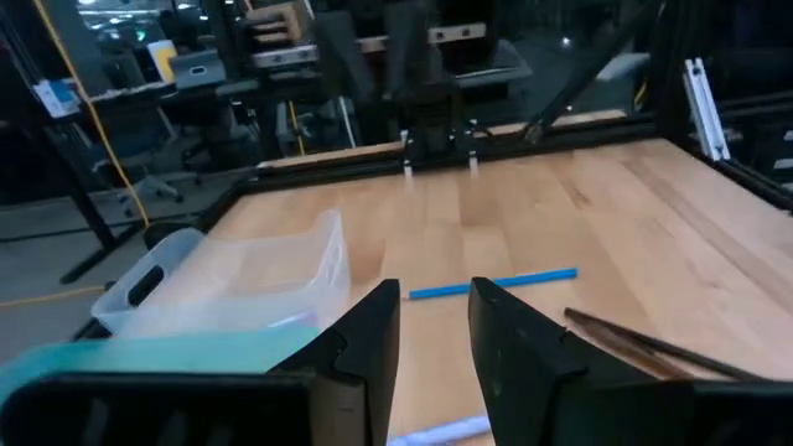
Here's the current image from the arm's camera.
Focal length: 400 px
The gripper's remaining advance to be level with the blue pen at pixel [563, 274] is 243 mm.
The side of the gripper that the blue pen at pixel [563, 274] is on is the right.
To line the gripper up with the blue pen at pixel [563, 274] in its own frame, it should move 142 mm to the right and 115 mm down.
